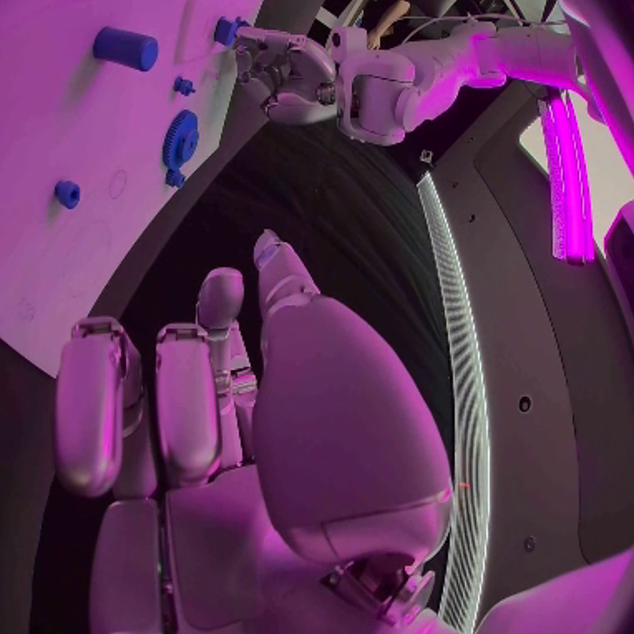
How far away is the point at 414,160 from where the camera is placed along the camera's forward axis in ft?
9.255

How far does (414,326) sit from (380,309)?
311mm

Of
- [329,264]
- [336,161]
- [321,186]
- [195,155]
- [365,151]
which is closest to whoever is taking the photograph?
[195,155]

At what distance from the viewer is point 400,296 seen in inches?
49.83

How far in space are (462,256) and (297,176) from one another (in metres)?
1.545

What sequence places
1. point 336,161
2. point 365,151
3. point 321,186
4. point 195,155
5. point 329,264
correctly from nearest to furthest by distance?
point 195,155 < point 329,264 < point 321,186 < point 336,161 < point 365,151

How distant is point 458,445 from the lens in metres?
1.105

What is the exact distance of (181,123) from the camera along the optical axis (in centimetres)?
17.3

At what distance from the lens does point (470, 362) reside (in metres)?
1.324

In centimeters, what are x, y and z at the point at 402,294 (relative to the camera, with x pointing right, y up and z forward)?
(50.9, 10.9, 129.1)

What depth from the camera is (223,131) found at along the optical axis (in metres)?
0.332

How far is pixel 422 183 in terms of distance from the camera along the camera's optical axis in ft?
9.289

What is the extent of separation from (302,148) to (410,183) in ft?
6.799

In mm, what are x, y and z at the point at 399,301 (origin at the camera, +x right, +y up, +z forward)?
(468, 74, 1238)

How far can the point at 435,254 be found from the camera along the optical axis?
2.034m

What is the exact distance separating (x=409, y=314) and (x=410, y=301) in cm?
10.0

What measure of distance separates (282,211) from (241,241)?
0.882 feet

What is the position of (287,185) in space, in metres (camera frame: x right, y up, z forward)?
(-0.127, 0.514, 1.010)

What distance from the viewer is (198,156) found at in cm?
27.7

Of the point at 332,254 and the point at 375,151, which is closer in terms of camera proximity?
the point at 332,254

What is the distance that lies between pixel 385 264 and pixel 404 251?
366 millimetres

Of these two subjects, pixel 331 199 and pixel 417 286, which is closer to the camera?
pixel 331 199

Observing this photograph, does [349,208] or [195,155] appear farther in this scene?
[349,208]
